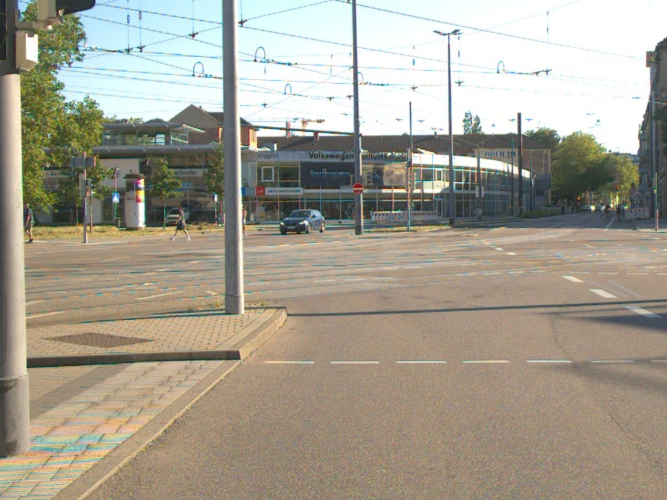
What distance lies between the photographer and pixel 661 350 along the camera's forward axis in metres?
11.3

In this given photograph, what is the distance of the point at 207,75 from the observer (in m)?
29.7

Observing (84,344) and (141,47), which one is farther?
(141,47)

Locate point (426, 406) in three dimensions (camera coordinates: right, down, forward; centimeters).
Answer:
(75, 119, 797)

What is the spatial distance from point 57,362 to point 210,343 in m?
1.54

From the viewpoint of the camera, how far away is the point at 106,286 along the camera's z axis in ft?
69.2

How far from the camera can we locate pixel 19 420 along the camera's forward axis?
6.38m

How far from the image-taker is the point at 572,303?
16.5m

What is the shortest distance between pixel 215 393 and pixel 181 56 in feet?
61.7

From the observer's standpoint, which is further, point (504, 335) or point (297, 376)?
point (504, 335)

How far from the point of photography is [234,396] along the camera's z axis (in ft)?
27.7

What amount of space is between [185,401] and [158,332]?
12.7ft

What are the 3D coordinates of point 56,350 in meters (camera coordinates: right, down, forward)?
(-2.85, 0.98, 10.58)

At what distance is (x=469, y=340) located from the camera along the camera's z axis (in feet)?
40.0

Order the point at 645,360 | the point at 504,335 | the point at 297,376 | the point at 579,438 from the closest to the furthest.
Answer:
the point at 579,438 → the point at 297,376 → the point at 645,360 → the point at 504,335

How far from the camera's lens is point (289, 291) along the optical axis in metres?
18.7

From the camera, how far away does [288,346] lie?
37.8ft

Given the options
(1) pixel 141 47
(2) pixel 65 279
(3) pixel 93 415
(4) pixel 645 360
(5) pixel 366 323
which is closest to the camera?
(3) pixel 93 415

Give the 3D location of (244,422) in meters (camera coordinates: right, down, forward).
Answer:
(-0.64, 1.19, 7.39)

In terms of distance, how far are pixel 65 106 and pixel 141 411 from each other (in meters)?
73.6

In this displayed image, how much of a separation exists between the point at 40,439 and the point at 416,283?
1359cm

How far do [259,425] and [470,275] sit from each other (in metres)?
15.2

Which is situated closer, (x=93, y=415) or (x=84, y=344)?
(x=93, y=415)
